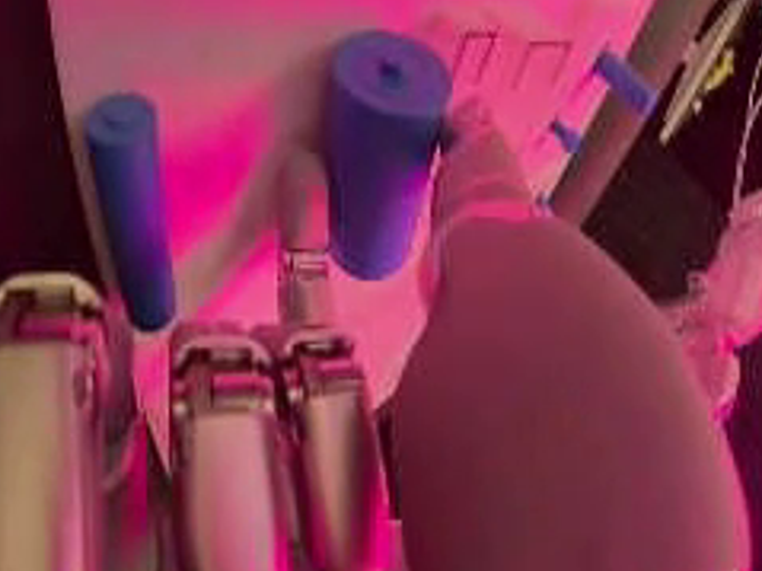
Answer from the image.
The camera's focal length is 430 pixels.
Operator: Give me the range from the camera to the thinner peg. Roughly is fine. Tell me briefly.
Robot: Around 76mm.
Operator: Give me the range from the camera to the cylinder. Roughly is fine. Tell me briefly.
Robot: Around 107mm.
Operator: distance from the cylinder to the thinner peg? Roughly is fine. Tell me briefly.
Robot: Looks like 61mm.
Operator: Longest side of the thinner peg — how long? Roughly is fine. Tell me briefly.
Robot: Looks like 49mm.
